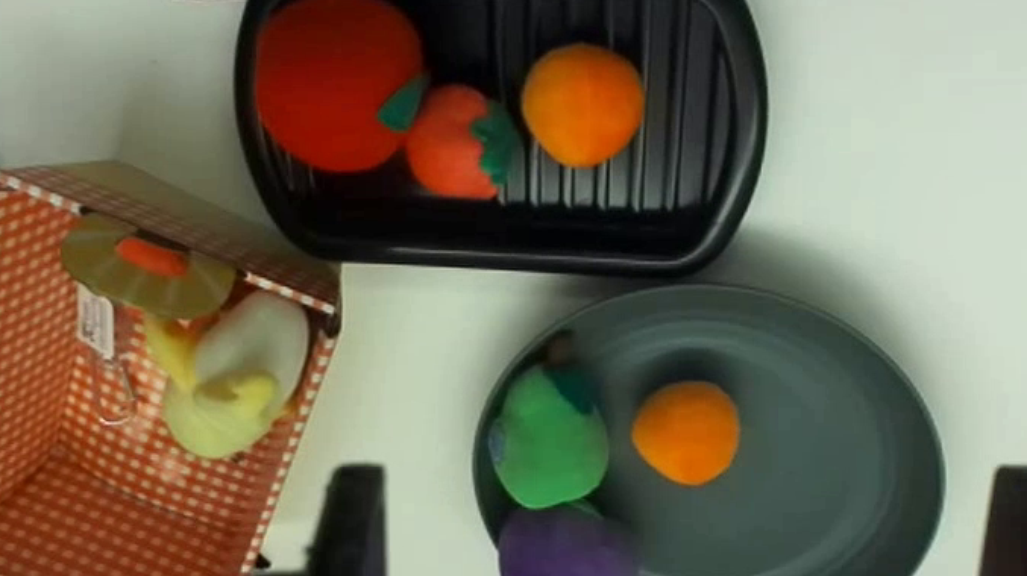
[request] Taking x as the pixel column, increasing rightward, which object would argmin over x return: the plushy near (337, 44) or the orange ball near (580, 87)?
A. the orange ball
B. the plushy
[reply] B
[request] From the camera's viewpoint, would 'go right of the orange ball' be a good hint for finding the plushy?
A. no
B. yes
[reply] A
